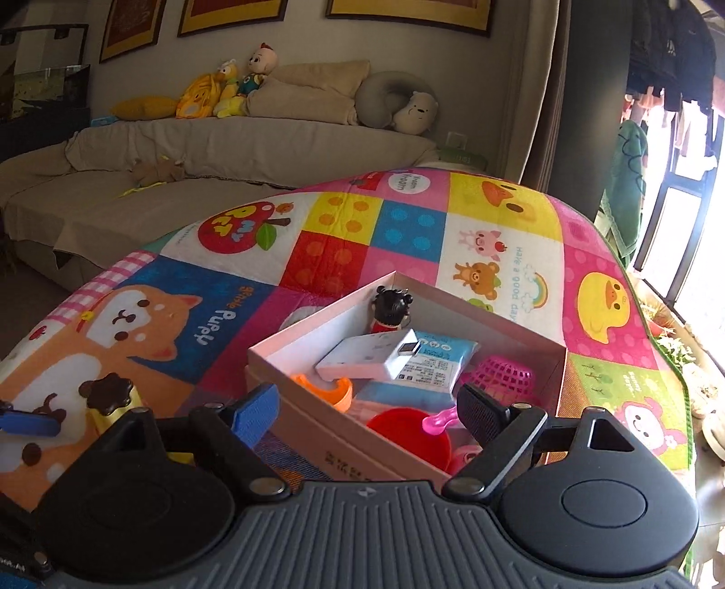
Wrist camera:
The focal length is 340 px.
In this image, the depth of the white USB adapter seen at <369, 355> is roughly 10.2 in.
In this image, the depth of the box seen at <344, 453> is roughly 7.4 in.
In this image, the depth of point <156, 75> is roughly 51.3 in.
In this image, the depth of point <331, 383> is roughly 10.5 in.
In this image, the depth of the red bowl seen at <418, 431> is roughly 8.3 in.
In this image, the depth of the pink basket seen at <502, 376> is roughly 10.5 in.
